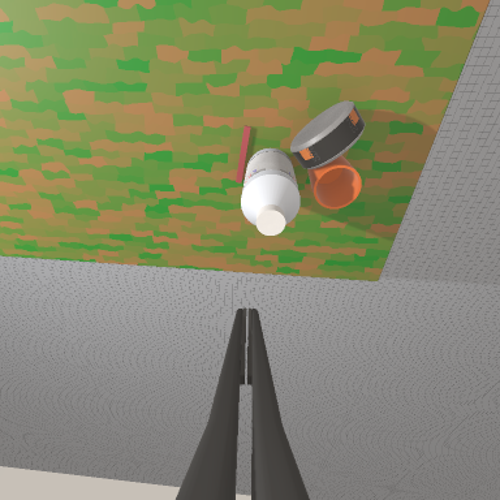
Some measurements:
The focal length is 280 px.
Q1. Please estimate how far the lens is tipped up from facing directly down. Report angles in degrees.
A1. 34

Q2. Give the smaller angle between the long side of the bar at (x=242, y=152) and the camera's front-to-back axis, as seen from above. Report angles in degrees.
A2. 6

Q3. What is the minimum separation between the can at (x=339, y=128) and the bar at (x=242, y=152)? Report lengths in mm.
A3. 61

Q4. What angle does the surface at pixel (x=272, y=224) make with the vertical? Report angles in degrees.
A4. 90

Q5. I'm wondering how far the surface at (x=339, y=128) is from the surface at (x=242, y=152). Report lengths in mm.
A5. 142

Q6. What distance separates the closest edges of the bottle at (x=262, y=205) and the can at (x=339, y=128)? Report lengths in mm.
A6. 11

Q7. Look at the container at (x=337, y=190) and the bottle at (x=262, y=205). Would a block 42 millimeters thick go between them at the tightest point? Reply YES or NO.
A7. NO

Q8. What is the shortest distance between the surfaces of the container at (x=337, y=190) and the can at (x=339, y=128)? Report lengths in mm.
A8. 5

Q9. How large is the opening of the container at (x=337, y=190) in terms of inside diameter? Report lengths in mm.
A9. 50

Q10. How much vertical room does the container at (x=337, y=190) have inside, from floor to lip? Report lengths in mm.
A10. 75

